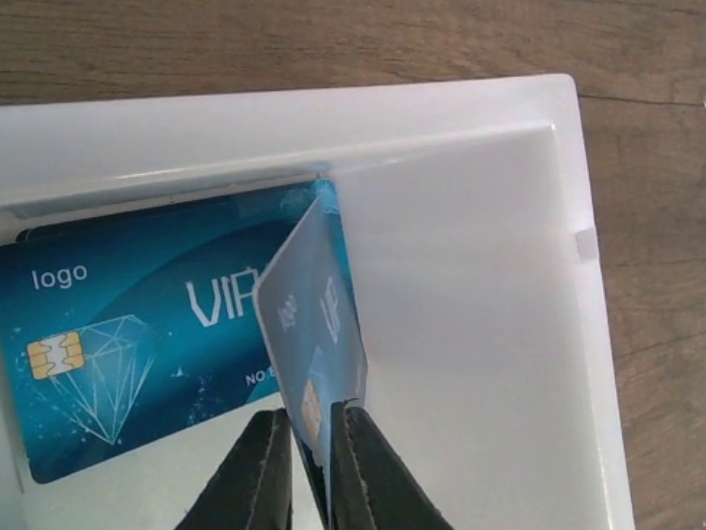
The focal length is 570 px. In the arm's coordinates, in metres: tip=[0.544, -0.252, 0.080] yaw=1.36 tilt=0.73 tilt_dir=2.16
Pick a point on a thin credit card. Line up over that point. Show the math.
Thin credit card: at (130, 332)
Spot straight below the gripper: (311, 441)
Error right in the picture ≈ -0.016 m
Error up in the picture ≈ 0.015 m
Picture right, in the arm's axes = (cos(yaw), sin(yaw)) = (cos(1.36), sin(1.36)) = (0.209, 0.978)
Picture up, in the arm's axes = (-sin(yaw), cos(yaw)) = (-0.978, 0.209)
Move = error right × picture right + error up × picture up = -0.016 × (0.209, 0.978) + 0.015 × (-0.978, 0.209) = (-0.018, -0.013) m
New position = tip + move = (0.544, -0.252) + (-0.018, -0.013) = (0.526, -0.265) m
Length of the move = √((-0.018)² + (-0.013)²) = 0.022 m
Already lined up (within 0.02 m)? 0.022 ≥ 0.02, so no
